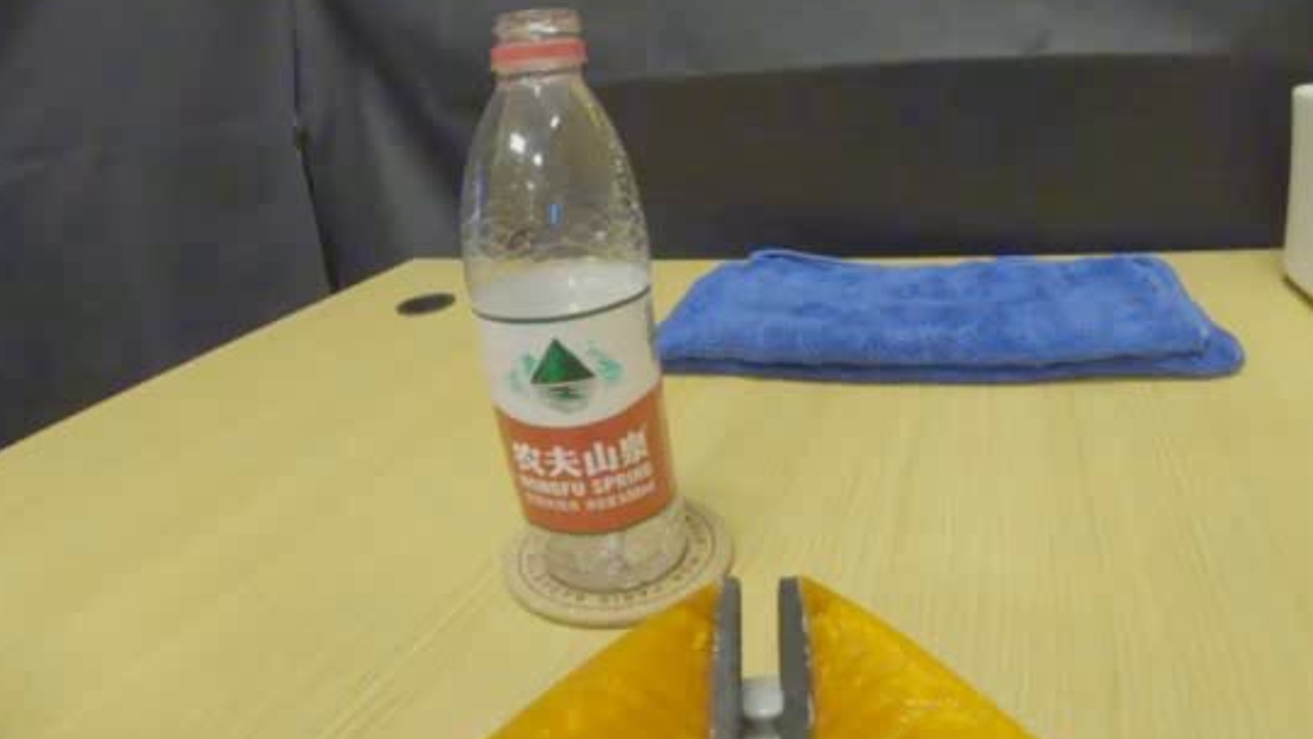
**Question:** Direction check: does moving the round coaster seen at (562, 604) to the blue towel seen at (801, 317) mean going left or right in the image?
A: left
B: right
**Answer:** B

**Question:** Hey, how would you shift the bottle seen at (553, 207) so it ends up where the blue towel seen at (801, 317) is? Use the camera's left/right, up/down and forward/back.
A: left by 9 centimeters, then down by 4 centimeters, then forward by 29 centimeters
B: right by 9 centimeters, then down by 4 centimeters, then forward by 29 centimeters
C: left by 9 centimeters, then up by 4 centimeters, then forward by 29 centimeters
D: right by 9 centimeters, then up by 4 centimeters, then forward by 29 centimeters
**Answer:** B

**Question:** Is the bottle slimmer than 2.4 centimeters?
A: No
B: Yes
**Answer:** A

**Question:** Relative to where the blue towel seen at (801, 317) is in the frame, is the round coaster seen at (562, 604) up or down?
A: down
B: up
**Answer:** A

